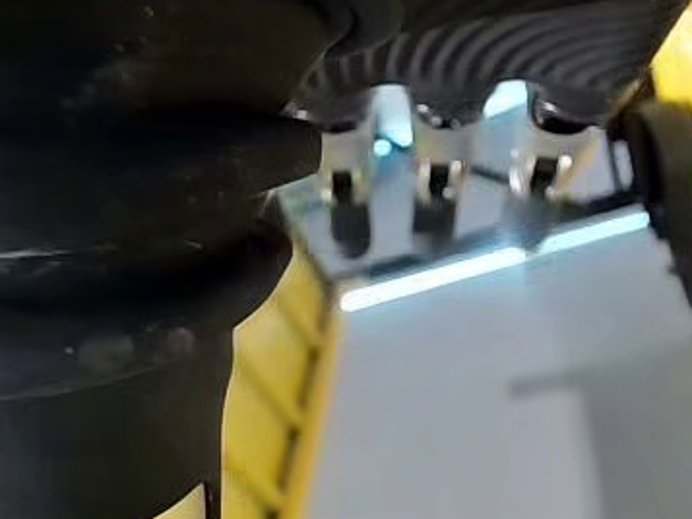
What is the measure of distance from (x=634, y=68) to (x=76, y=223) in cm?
10.3

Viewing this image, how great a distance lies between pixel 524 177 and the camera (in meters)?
0.169

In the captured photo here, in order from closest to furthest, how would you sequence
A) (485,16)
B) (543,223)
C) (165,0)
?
(165,0)
(485,16)
(543,223)

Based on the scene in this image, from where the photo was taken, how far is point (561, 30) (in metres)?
0.099

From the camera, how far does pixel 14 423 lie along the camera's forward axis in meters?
0.064

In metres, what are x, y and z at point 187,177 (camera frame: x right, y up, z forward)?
(-0.016, 0.008, 0.059)

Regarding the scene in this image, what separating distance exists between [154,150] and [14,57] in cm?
1.3

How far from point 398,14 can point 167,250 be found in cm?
4.1

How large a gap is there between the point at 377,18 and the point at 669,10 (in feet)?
0.173

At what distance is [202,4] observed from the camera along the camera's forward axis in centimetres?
5.4

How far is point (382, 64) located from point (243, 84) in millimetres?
50

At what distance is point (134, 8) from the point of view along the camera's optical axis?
5.1cm

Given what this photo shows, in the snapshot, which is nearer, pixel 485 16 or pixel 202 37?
pixel 202 37

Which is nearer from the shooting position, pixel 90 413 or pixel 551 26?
pixel 90 413

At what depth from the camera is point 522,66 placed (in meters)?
0.109

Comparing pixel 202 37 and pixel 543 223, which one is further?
pixel 543 223

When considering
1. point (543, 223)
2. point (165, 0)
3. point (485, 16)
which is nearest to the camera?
point (165, 0)

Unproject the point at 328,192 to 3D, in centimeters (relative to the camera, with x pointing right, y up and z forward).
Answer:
(-0.5, 1.9, 17.6)

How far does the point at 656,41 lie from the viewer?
10.5 cm

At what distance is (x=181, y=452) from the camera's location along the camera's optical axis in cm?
7.3

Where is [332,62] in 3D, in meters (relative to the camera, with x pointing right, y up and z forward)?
(-0.002, 0.034, 0.105)

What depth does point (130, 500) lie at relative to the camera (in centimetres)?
7.1
